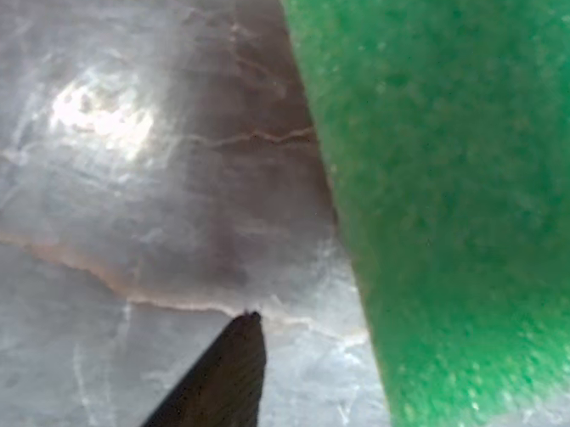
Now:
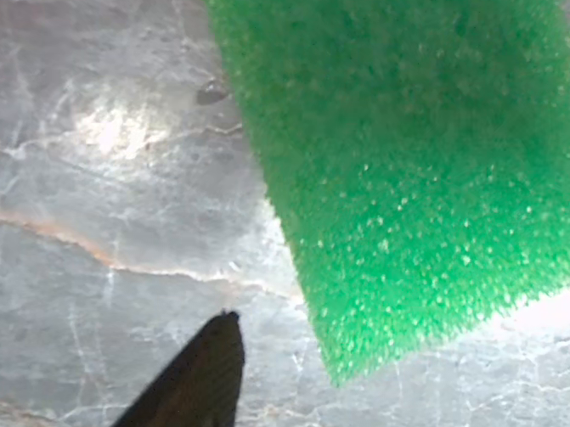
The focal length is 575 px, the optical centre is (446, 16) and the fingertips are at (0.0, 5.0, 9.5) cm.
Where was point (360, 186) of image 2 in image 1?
[453, 215]
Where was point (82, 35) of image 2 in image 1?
[108, 13]
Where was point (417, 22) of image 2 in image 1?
[539, 18]
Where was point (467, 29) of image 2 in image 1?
out of view
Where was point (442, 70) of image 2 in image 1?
[562, 78]
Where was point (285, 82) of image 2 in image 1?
[375, 86]
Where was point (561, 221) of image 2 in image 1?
out of view
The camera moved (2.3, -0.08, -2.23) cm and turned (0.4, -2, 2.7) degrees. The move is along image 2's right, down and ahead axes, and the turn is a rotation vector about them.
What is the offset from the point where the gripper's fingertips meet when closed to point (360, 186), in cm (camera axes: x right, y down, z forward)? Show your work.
Same point in image 1: (453, 215)
Lens distortion: small
Without the rotation = (453, 215) rotated by (-0.4, 2, -2.7) degrees = (483, 219)
Disparity in x = 483 − 360 = 123 px
Pixels from centre = 483 − 446 = 37 px
Depth = (focal length × move right − pixels from centre × move ahead) ÷ disparity = (575 × 2.3 − 37 × (-2.23)) ÷ 123 = (1322.5 − (-82.51)) ÷ 123 = 1405.01 ÷ 123 = 11.4 cm
Right of the camera ≈ -1.7 cm
Down from the camera ≈ 3.2 cm
From the fingertips = (right, down, depth) − fingertips = (-1.7, 3.2, 11.4) − (0.0, 5.0, 9.5) = (-1.7, -1.8, 1.9) cm
If I closed now, would that point be between the fingertips? no
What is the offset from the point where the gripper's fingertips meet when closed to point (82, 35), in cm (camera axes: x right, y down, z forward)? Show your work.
Same point in image 1: (108, 13)
Lens distortion: small
Without the rotation = (108, 13) rotated by (-0.4, 2, -2.7) degrees = (135, 32)
Disparity in x = 135 − 82 = 53 px
Pixels from centre = 135 − 446 = -311 px
Depth = (focal length × move right − pixels from centre × move ahead) ÷ disparity = (575 × 2.3 − (-311) × (-2.23)) ÷ 53 = (1322.5 − 693.53) ÷ 53 = 628.97 ÷ 53 = 11.9 cm
Right of the camera = (x − centre x) × depth ÷ focal length = (82 − 446) × 11.9 ÷ 575 = -7.5 cm
Down from the camera = (y − centre y) × depth ÷ focal length = (35 − 16) × 11.9 ÷ 575 = 0.4 cm
From the fingertips = (right, down, depth) − fingertips = (-7.5, 0.4, 11.9) − (0.0, 5.0, 9.5) = (-7.5, -4.6, 2.4) cm
If I closed now, would that point be between the fingertips? no
